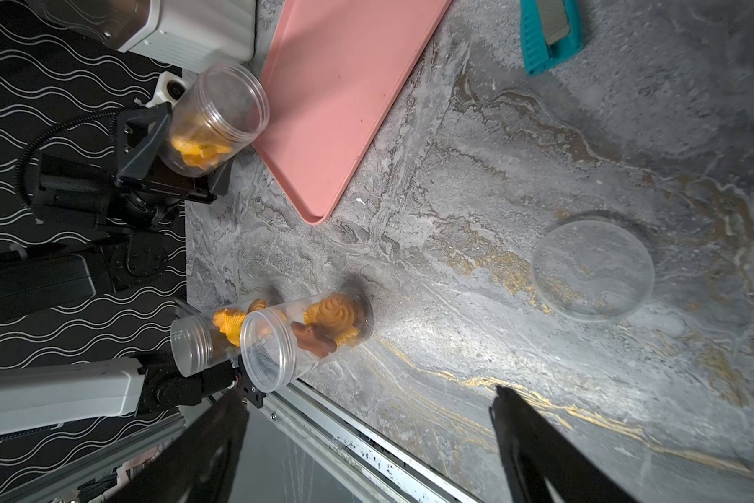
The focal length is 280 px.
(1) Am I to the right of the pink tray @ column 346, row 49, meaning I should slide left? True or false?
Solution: True.
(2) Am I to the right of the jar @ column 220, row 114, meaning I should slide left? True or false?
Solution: True.
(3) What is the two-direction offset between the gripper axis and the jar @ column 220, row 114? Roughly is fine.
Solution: Left 14cm and up 7cm.
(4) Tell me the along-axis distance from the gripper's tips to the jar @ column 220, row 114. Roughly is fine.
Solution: About 22cm.
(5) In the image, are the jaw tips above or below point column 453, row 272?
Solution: Below.
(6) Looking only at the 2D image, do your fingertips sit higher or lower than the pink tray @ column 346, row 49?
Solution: Lower.
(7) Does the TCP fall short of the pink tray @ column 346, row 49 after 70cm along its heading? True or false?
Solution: False.
